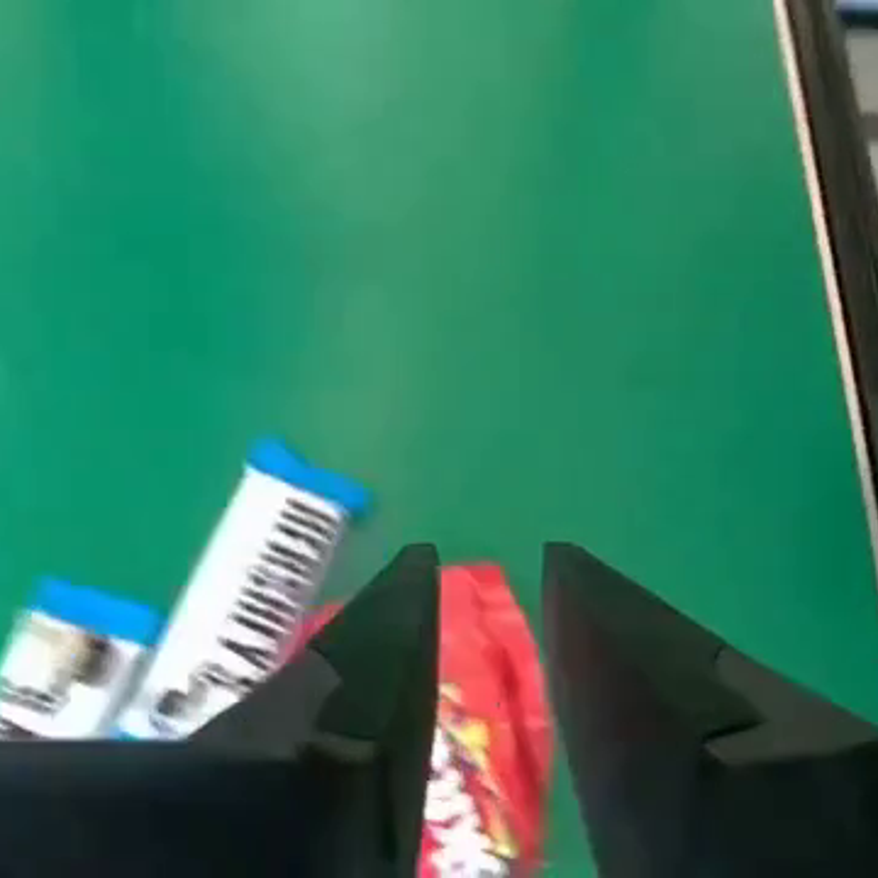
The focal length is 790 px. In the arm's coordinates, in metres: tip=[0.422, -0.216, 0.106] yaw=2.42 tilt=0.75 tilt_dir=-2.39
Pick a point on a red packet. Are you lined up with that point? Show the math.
Red packet: at (479, 708)
Going straight down, the gripper lands at: (430, 674)
Error right in the image ≈ 0.011 m
Error up in the image ≈ -0.009 m
Image right, in the arm's axes = (cos(yaw), sin(yaw)) = (cos(2.42), sin(2.42)) = (-0.751, 0.661)
Image up, in the arm's axes = (-sin(yaw), cos(yaw)) = (-0.661, -0.751)
Move = error right × image right + error up × image up = 0.011 × (-0.751, 0.661) + (-0.009) × (-0.661, -0.751) = (-0.002, 0.014) m
Goal = tip + move = (0.422, -0.216) + (-0.002, 0.014) = (0.420, -0.202) m
Distance to move = √((-0.002)² + 0.014²) = 0.014 m
Lined up (within 0.02 m)? 0.014 < 0.02, so yes
